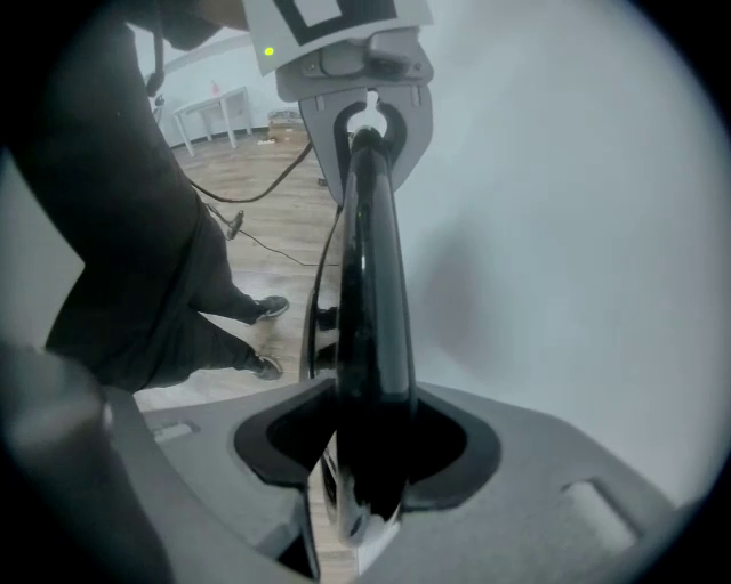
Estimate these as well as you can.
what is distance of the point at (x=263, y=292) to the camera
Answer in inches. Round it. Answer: 42 in
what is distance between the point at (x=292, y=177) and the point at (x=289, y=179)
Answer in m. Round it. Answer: 0.05 m
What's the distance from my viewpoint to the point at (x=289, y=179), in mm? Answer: 1449 mm
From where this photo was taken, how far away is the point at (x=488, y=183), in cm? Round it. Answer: 19 cm
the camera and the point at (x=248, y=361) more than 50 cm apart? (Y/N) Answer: Y
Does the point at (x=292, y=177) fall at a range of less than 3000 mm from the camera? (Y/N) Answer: Y
